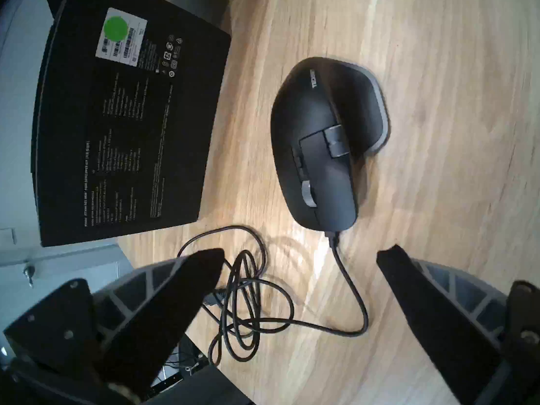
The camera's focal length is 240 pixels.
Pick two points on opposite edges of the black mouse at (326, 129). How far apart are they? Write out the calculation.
True size ≈ 11.4 cm
Opposite edges: (293, 217), (351, 64)
Size in pixels = √((351 - 293)² + (217 - 64)²) = 164 px
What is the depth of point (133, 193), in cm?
19.8
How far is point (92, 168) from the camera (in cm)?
16.3
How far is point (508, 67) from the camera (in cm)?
11.4
